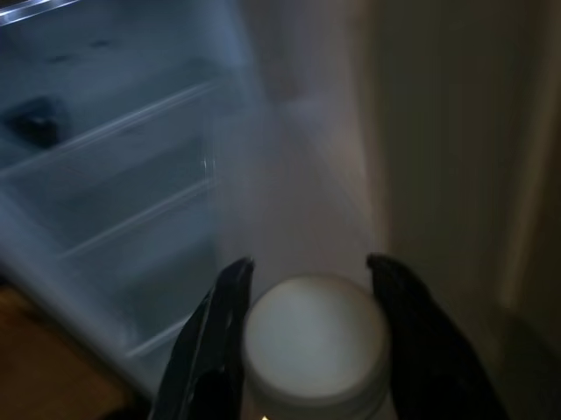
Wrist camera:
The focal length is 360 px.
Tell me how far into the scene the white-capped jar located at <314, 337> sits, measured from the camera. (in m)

approximately 0.076 m

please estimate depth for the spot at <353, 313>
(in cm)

approximately 7.9 cm

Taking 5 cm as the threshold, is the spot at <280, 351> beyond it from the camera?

yes

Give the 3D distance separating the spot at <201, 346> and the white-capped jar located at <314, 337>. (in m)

approximately 0.024 m

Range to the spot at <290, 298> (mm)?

approximately 84 mm

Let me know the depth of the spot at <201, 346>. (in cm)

approximately 7.0 cm

